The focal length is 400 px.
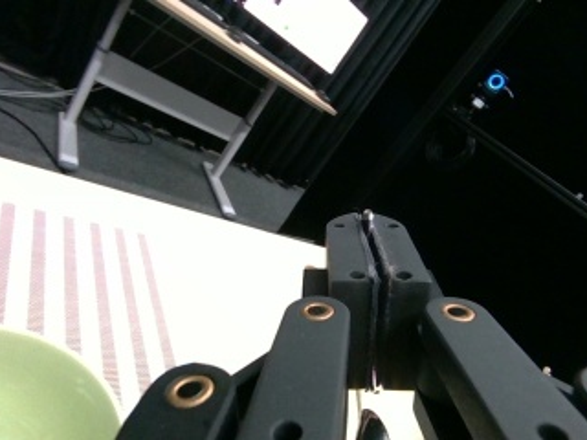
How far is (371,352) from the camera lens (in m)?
0.083

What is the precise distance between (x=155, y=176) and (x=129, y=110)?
22.31 inches

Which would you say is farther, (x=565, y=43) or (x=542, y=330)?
(x=565, y=43)

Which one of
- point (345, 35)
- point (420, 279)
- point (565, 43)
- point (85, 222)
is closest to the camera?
point (420, 279)

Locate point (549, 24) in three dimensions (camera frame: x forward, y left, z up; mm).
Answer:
(1451, -989, 756)

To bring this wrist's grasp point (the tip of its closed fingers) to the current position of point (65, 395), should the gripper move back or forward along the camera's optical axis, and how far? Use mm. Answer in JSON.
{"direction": "forward", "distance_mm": 94}

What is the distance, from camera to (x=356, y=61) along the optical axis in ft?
8.290

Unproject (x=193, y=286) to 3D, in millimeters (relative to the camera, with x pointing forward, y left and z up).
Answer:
(415, 101, -68)

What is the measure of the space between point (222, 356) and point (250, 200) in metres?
2.077

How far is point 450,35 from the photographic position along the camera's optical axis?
1.533 meters

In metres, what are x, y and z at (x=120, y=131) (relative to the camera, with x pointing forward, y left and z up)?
(2.155, 0.899, 0.465)

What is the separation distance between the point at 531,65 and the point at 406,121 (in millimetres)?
523

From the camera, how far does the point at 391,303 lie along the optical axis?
7.7 cm

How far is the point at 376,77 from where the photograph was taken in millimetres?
2626

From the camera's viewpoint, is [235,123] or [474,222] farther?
[235,123]

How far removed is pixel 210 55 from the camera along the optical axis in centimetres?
209.7

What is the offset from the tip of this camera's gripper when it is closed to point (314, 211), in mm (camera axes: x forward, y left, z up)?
(1727, -82, 45)

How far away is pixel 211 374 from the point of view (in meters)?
0.058

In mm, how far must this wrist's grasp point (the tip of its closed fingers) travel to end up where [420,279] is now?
37

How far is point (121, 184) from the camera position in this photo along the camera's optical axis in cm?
177.0

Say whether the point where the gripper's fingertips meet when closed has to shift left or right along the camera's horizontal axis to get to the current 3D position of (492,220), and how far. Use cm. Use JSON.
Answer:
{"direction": "right", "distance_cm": 75.1}

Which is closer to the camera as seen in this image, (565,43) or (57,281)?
(57,281)

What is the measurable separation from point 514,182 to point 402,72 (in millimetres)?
615

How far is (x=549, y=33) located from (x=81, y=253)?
69.26 inches

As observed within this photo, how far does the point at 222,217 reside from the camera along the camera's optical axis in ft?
6.733

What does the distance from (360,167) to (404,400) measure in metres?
1.391

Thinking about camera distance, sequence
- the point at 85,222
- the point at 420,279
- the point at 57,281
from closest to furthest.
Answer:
1. the point at 420,279
2. the point at 57,281
3. the point at 85,222
